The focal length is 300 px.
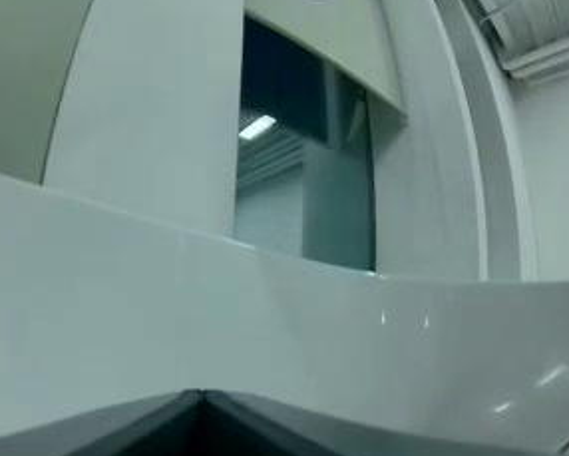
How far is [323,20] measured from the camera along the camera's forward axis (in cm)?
81.3

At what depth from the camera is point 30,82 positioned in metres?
0.30

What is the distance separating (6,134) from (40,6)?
0.23m

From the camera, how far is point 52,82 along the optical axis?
1.044 feet

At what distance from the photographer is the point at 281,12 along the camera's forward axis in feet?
2.25

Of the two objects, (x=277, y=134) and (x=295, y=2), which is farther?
(x=277, y=134)

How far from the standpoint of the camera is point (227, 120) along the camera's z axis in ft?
1.13

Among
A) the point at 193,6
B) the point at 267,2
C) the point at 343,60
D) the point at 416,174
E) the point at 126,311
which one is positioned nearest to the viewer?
the point at 126,311

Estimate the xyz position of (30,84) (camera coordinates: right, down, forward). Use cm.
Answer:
(-33.3, -20.9, 29.7)

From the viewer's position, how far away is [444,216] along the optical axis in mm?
983

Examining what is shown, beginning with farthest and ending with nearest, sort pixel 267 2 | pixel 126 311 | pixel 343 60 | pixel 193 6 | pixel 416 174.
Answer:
1. pixel 416 174
2. pixel 343 60
3. pixel 267 2
4. pixel 193 6
5. pixel 126 311

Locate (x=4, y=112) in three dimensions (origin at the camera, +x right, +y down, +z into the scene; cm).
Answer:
(-35.1, -16.2, 27.0)

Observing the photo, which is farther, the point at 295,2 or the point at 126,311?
the point at 295,2

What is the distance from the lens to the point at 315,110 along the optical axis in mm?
1224

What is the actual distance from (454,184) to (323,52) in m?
0.58

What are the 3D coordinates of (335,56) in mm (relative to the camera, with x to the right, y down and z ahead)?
(159, -478, 811)

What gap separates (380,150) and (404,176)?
14.0cm

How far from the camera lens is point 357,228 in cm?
118.4

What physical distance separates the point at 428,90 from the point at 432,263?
61.3 centimetres

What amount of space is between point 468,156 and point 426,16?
613mm

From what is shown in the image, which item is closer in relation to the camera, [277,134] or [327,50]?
[327,50]

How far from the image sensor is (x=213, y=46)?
34.1 cm

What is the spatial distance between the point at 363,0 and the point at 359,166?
2.132 feet
